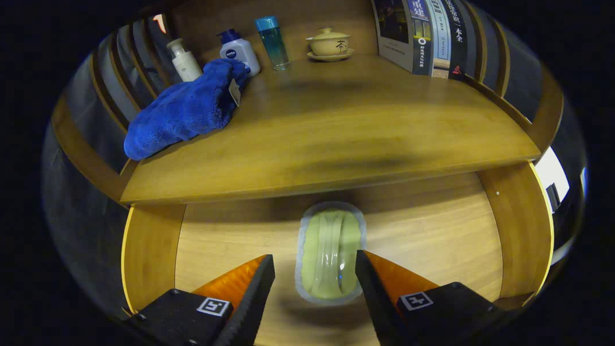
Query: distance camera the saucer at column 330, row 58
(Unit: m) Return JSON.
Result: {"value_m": 0.282}
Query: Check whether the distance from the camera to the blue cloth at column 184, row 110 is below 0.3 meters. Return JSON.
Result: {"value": true}
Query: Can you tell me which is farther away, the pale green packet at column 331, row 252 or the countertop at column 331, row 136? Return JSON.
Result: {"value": "pale green packet"}
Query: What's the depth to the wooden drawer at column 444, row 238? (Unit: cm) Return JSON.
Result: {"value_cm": 17.3}
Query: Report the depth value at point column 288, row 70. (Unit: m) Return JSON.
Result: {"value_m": 0.305}
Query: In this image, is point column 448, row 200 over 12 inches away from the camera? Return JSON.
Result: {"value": false}
